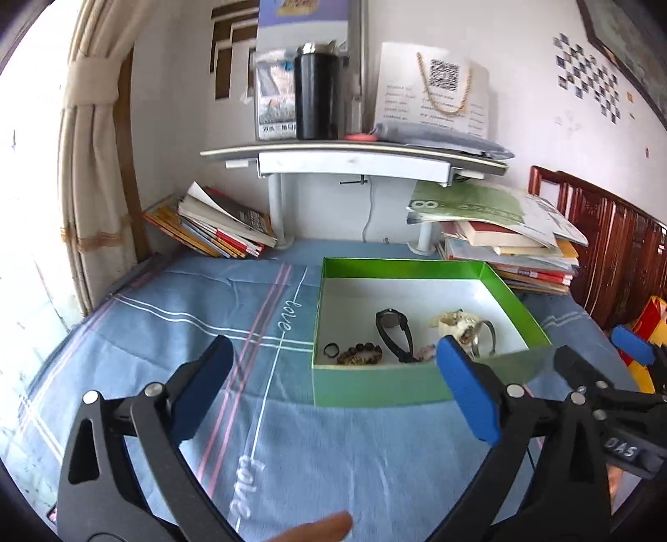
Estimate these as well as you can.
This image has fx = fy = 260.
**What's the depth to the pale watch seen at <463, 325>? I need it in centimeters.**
~29.8 cm.

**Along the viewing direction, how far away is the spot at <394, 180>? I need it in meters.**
~0.578 m.

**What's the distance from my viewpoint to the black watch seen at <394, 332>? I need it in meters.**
~0.333 m.

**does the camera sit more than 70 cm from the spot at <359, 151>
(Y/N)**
N.

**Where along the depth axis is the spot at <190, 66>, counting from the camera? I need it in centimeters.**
~43.9 cm.

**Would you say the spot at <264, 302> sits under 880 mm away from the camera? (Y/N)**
Y.

